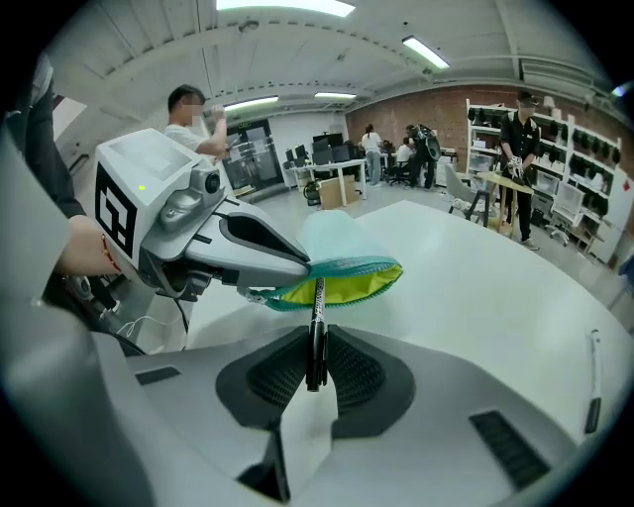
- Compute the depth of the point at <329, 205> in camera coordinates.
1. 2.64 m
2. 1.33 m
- 1
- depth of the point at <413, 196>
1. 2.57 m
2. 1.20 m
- 1
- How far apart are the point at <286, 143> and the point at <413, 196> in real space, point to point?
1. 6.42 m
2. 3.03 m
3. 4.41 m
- 3
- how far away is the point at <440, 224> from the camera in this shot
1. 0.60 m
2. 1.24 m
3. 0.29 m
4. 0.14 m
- 3
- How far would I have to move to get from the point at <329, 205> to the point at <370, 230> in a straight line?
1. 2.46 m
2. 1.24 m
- 1
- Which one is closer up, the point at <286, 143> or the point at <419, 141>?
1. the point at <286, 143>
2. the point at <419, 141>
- 2
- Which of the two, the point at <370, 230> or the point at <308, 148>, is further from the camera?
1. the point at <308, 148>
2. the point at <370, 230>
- 1
